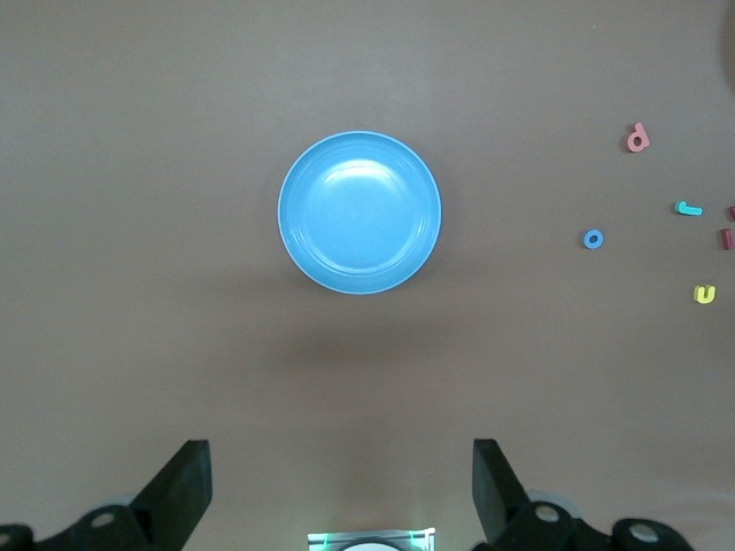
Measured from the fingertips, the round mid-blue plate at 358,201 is 420mm away.
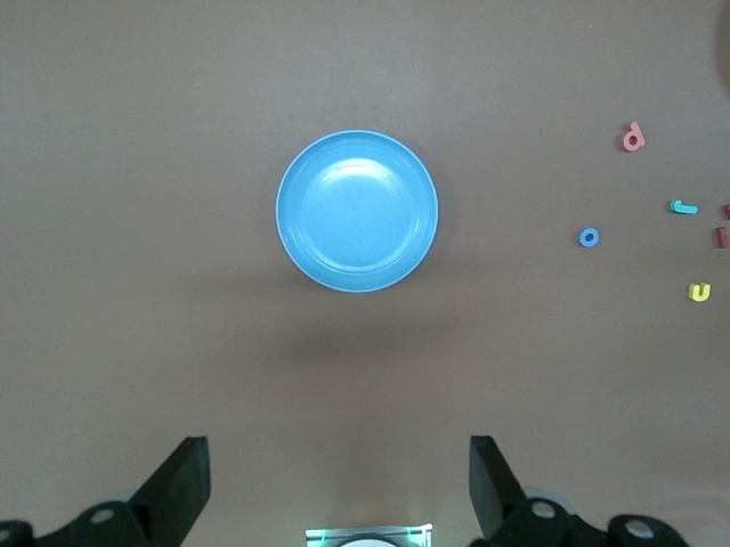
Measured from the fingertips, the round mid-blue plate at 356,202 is 419mm away.
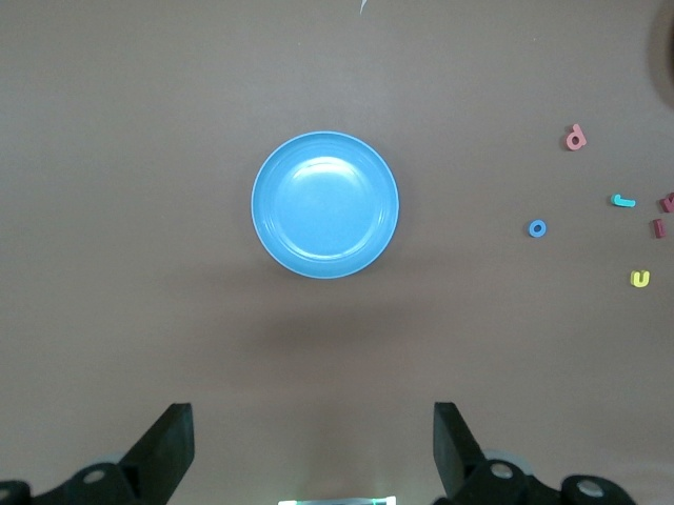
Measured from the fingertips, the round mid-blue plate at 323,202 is 423mm away.
